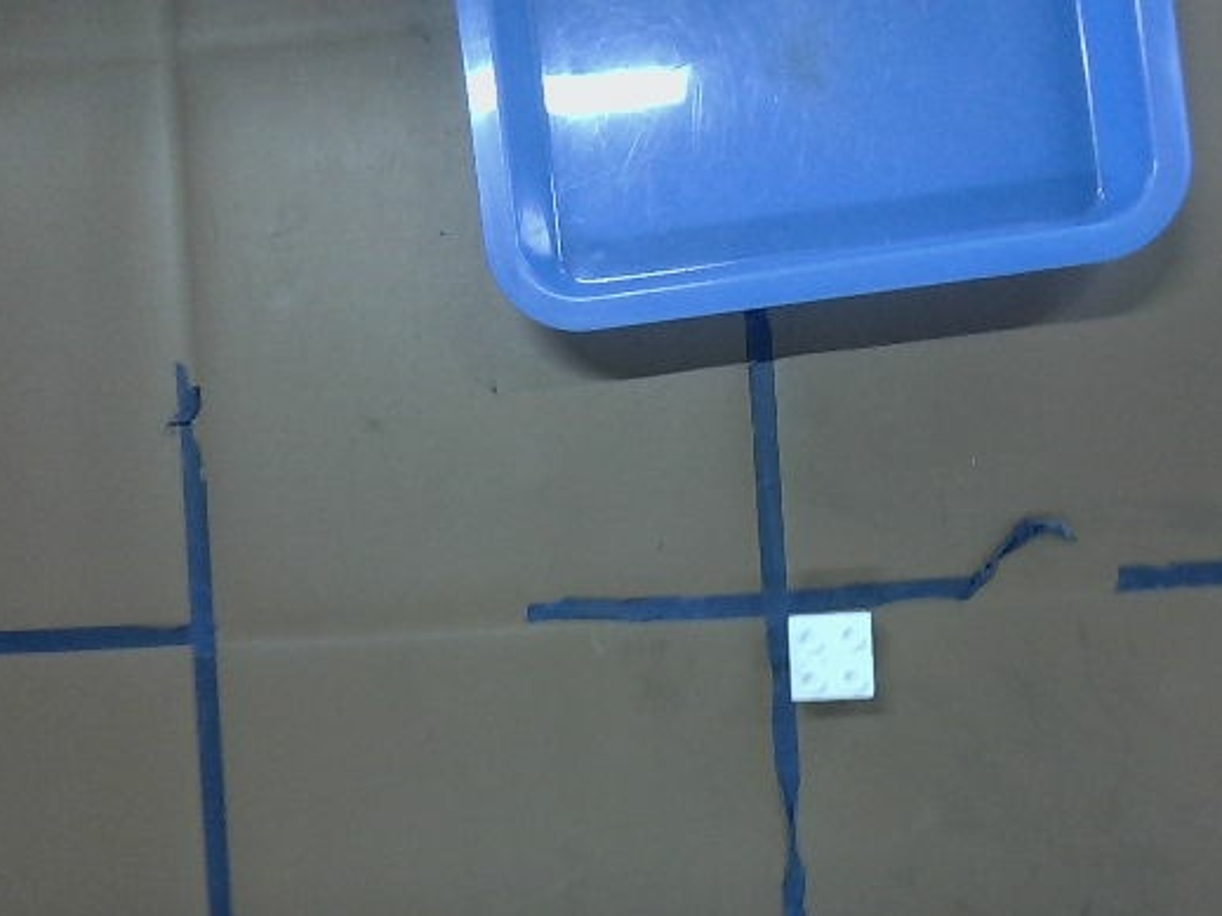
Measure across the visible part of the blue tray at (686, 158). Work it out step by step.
Physical size ≈ 26.4 cm
Opposite edges: (476, 164), (1187, 164)
Size in pixels = 1187 − 476 = 711 px
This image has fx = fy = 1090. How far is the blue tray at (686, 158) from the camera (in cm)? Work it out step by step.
Distance from the camera = focal length × physical size / size in pixels = 1090 × 26.4 / 711 = 40.5 cm
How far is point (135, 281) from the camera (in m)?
0.46
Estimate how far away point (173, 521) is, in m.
0.46
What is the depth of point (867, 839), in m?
0.44
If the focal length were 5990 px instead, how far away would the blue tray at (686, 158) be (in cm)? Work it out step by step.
Distance from the camera = focal length × physical size / size in pixels = 5990 × 26.4 / 711 = 222.4 cm
